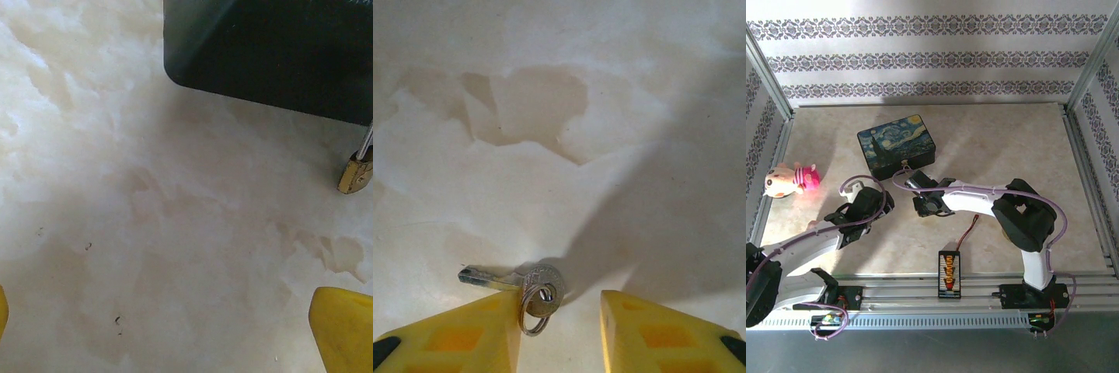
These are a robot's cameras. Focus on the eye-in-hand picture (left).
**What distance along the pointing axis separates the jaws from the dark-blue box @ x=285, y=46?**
91 millimeters

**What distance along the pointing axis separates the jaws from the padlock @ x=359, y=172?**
111 millimeters

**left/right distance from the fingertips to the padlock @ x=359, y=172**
Right by 129 millimeters

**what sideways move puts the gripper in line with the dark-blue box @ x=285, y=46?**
Right by 61 millimeters

